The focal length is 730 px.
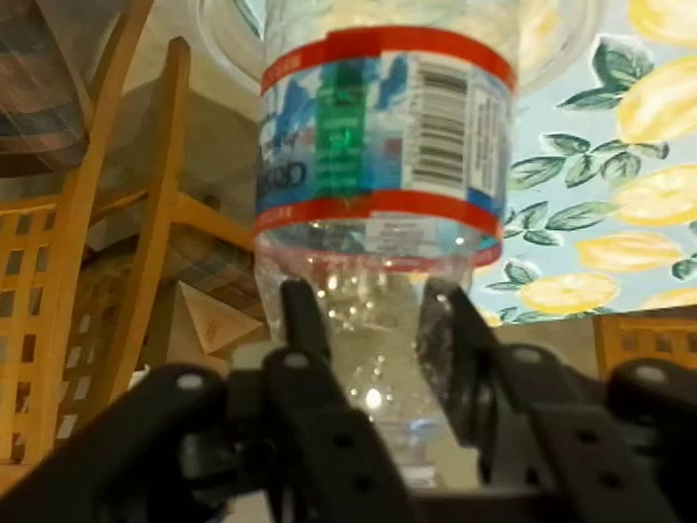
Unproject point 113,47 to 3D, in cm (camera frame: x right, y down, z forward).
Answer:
(-40.3, -37.0, 119.8)

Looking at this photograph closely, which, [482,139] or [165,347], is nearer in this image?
[482,139]

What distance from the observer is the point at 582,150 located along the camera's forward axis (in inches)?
20.16

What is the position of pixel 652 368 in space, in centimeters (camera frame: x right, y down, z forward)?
(4.9, 1.8, 12.9)

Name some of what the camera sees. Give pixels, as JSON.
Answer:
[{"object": "clear water bottle", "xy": [386, 137]}]

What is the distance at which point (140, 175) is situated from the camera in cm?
135.6

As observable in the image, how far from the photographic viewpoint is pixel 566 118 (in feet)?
1.590

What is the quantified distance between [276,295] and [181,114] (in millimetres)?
1301

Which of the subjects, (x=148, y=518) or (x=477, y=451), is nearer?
(x=148, y=518)

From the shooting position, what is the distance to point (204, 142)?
5.668 ft

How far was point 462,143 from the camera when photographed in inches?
6.13

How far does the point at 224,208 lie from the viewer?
1.902 metres

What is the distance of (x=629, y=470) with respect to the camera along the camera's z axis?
0.097m

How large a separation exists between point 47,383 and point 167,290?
0.382m

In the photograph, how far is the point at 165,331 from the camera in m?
1.249

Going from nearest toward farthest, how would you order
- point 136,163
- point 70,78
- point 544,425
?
point 544,425
point 70,78
point 136,163

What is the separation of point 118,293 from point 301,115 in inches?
43.16
